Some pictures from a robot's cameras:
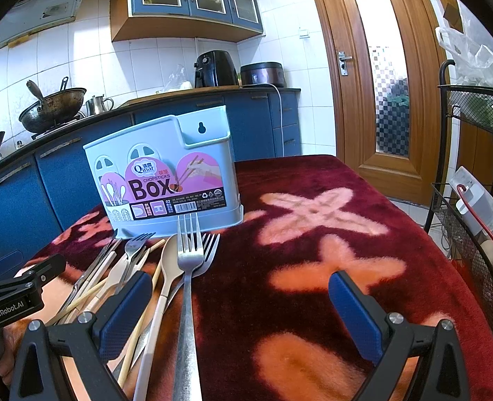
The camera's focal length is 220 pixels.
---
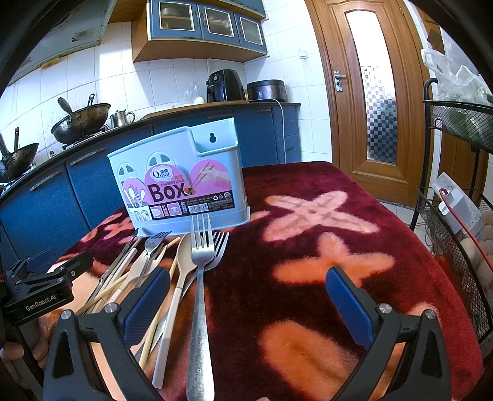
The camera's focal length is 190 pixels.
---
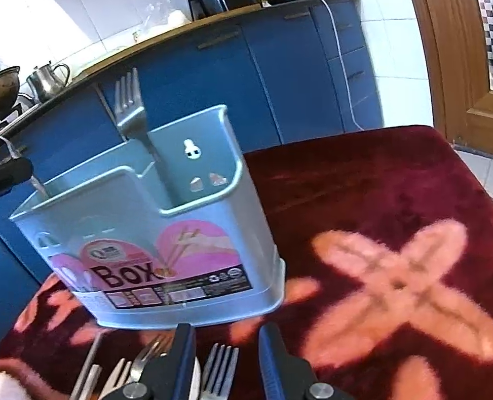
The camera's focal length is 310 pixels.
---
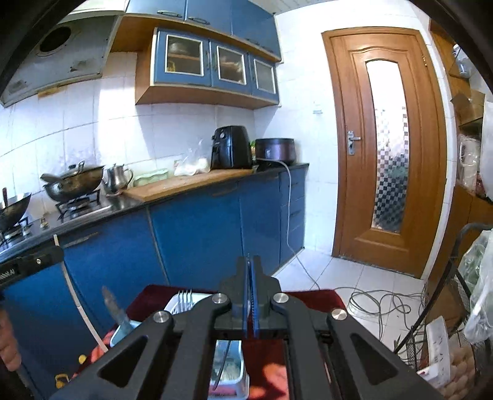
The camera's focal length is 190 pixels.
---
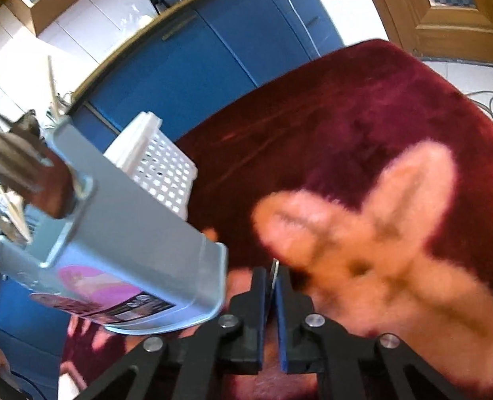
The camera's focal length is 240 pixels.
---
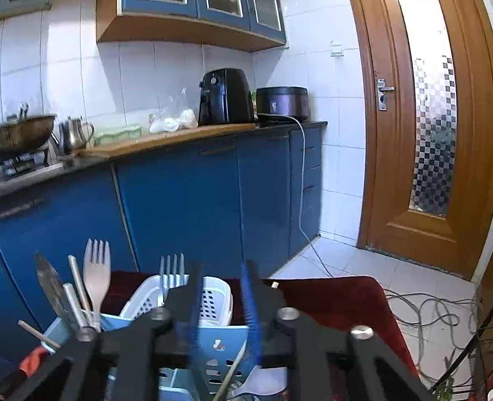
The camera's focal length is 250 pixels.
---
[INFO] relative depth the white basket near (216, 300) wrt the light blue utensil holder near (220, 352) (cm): 13.6
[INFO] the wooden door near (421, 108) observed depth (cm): 100.5
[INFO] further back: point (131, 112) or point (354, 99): point (354, 99)
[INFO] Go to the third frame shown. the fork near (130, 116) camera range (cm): 21.3
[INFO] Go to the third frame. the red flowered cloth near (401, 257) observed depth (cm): 21.6
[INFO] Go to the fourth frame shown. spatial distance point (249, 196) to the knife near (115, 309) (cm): 87.7
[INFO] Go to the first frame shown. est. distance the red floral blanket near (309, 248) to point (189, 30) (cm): 154.9
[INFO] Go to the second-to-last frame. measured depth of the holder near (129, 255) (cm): 11.0
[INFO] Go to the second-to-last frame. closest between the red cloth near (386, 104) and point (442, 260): point (442, 260)
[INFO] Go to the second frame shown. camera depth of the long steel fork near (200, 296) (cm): 14.5
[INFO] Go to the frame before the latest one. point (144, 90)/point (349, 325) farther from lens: point (144, 90)
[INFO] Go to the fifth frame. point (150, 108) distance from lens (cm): 63.8
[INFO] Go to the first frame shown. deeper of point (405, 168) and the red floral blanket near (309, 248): point (405, 168)
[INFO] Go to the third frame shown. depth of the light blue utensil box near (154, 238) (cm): 18.6
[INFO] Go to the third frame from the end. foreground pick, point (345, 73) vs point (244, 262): point (244, 262)
